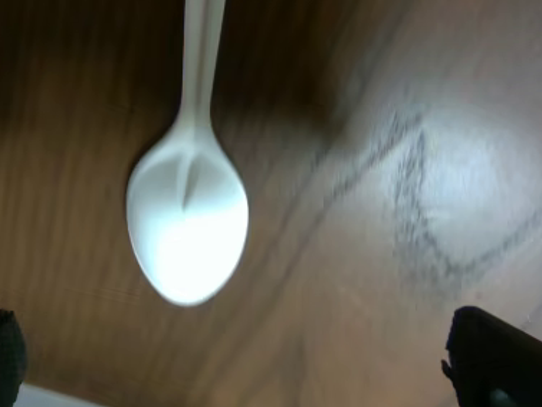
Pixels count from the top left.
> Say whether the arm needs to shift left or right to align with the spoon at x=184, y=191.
The answer is left.
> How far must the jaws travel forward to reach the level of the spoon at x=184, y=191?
5.7 centimetres.
